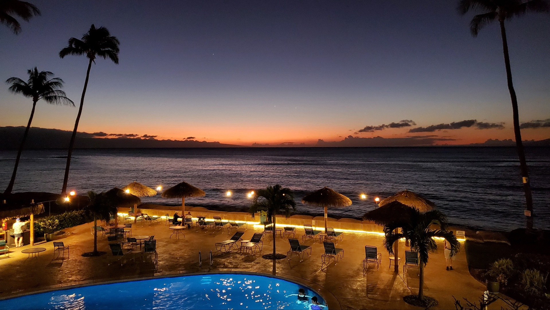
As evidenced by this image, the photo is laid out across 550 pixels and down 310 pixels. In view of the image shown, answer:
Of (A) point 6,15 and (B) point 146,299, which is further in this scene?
(A) point 6,15

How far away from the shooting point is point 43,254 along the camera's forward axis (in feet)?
36.6

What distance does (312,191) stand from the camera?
141 feet

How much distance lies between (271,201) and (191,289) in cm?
332

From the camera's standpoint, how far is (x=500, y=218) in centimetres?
2761

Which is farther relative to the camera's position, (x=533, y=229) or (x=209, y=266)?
(x=533, y=229)

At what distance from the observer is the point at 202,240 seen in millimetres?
12992

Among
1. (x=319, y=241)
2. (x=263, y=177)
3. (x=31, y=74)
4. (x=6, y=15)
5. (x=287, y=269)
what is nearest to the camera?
(x=287, y=269)

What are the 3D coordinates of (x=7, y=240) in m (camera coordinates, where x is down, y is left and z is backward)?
(3.25, 10.18, -12.06)

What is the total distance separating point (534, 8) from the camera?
13281mm

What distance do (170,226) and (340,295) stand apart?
9.92 m

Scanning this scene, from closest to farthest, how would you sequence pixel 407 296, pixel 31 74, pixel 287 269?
pixel 407 296 → pixel 287 269 → pixel 31 74

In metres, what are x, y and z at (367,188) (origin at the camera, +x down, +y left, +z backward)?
(4.73, -13.27, -45.34)

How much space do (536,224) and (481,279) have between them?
2262 centimetres

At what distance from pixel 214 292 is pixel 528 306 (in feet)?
25.0

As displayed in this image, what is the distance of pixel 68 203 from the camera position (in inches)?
749

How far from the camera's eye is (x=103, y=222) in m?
15.4

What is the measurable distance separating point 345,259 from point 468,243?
5501 mm

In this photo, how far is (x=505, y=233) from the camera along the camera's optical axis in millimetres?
14070

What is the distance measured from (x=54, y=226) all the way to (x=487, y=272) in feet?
52.7

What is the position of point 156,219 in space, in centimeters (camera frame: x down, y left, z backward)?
(341, 624, -1673)

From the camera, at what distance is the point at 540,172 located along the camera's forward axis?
5984 centimetres

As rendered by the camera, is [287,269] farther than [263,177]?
No
